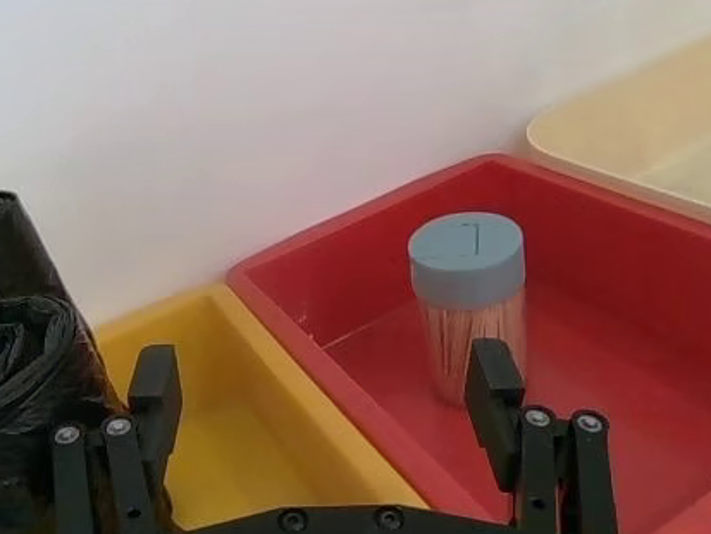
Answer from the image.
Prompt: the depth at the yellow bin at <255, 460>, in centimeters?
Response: 32.1 cm.

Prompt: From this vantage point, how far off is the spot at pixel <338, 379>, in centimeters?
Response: 26.1 cm.

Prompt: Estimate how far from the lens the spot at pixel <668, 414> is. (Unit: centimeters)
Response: 30.8 cm.

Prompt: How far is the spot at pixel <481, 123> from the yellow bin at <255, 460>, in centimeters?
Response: 24.0 cm.

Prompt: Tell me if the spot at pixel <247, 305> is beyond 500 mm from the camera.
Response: No.

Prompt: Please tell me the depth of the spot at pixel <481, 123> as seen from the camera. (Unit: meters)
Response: 0.421 m.

